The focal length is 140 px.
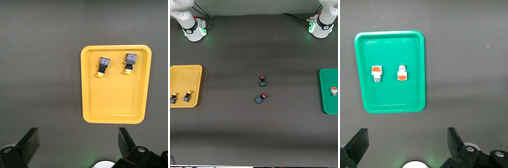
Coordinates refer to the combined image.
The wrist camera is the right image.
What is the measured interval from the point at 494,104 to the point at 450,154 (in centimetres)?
32.9

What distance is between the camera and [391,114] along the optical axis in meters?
0.613

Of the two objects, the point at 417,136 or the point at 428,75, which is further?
the point at 417,136

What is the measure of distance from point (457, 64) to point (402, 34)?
0.254m

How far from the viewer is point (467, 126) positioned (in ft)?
2.147

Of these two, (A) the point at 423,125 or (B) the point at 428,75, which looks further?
(A) the point at 423,125

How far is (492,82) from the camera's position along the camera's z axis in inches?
23.83

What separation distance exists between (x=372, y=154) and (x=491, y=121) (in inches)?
23.88

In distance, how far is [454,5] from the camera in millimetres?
518

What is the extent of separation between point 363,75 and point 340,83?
0.122 metres

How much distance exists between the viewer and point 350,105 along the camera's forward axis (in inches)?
23.19

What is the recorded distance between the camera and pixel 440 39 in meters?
0.545

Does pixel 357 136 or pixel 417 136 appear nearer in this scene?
pixel 357 136

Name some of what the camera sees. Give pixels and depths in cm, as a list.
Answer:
- tray (391,94): 58.7 cm

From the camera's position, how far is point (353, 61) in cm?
54.2

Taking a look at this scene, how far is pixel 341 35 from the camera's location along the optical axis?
0.514 m

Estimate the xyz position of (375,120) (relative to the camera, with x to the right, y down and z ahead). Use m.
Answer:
(-0.223, 0.170, 0.615)

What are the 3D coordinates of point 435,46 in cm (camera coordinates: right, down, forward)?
(4.7, -15.3, 55.0)
